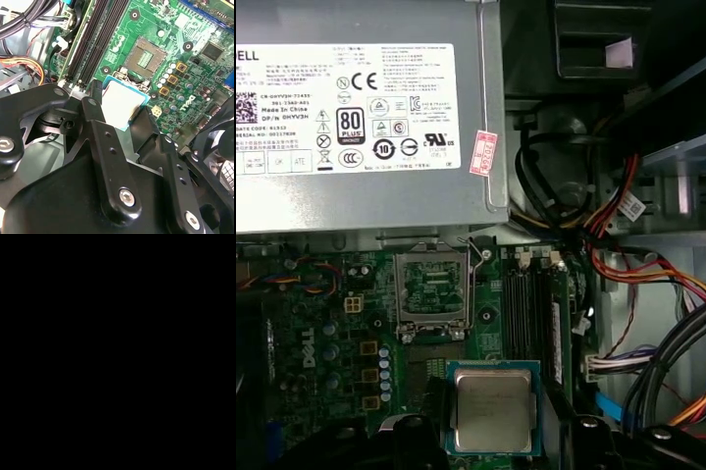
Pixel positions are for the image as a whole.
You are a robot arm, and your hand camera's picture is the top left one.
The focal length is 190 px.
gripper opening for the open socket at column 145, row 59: 4.1 cm
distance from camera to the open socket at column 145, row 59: 24.6 cm
